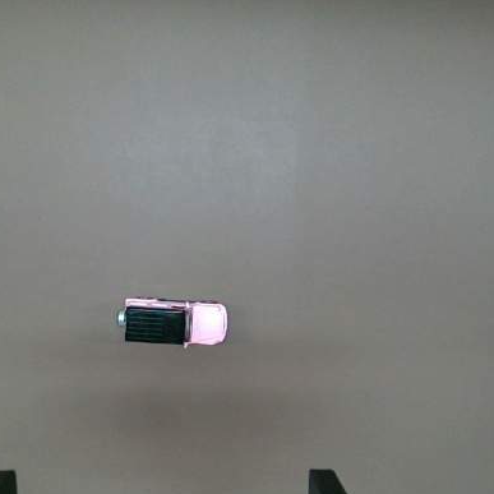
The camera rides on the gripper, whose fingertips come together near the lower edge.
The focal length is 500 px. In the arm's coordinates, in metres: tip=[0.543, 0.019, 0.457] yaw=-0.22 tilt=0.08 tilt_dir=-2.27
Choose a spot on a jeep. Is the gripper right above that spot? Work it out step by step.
Jeep: pixel (174, 326)
Where the gripper would land: (200, 281)
Error right in the image ≈ -0.031 m
Error up in the image ≈ -0.045 m
Image right, in the arm's axes = (cos(yaw), sin(yaw)) = (cos(-0.22), sin(-0.22)) = (0.976, -0.218)
Image up, in the arm's axes = (-sin(yaw), cos(yaw)) = (0.218, 0.976)
Move = error right × image right + error up × image up = -0.031 × (0.976, -0.218) + (-0.045) × (0.218, 0.976) = (-0.040, -0.037) m
Goal = tip + move = (0.543, 0.019) + (-0.040, -0.037) = (0.503, -0.018) m
Distance to move = √((-0.040)² + (-0.037)²) = 0.054 m
Lined up (within 0.02 m)? 0.054 ≥ 0.02, so no
